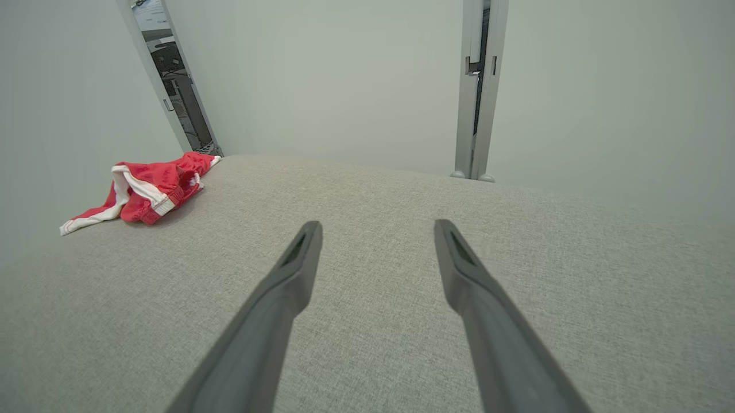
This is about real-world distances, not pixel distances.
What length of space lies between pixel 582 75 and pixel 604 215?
34.4cm

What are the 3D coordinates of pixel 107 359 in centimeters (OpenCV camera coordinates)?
(-22.3, 13.3, 23.2)

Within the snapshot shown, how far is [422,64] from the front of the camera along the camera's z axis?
636mm

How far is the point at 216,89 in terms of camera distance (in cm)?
100.4

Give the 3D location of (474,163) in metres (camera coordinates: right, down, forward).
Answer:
(0.266, -0.104, 0.698)

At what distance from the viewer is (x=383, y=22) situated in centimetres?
62.9

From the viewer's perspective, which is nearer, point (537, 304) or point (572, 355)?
point (572, 355)

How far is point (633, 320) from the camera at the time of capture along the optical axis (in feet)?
0.652

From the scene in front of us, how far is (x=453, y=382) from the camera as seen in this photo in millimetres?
180

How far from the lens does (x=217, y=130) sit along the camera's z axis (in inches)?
44.10

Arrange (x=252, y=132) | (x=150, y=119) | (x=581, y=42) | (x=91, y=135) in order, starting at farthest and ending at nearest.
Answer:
(x=252, y=132) > (x=150, y=119) > (x=91, y=135) > (x=581, y=42)

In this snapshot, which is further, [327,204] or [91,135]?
[91,135]

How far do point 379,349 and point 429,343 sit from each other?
3.7cm

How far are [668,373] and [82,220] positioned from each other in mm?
702

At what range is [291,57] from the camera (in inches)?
31.11

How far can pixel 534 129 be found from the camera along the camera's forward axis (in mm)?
594

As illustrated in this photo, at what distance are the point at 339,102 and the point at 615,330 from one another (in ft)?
2.459

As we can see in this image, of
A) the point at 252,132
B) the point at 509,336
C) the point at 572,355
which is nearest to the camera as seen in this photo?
the point at 509,336

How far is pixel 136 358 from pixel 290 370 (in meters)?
0.140

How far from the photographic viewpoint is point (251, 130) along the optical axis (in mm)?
1024

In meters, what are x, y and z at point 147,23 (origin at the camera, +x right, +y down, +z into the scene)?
(-0.721, -0.601, 0.897)

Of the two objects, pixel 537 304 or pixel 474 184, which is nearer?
pixel 537 304

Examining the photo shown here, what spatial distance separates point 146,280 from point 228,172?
0.903ft
